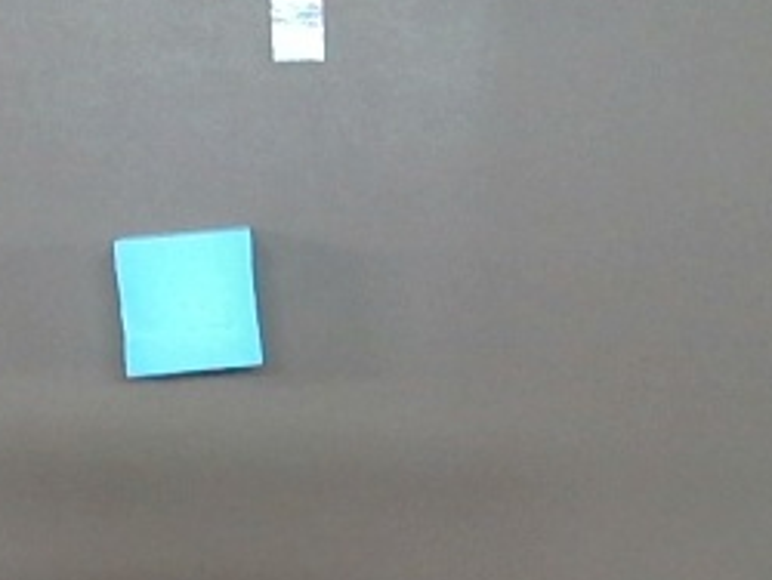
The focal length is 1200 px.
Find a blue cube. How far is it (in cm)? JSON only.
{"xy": [189, 297], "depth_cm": 55.1}
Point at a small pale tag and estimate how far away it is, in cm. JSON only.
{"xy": [294, 29], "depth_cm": 55.5}
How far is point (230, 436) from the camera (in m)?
0.59
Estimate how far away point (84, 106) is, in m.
0.56
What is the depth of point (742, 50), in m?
0.56
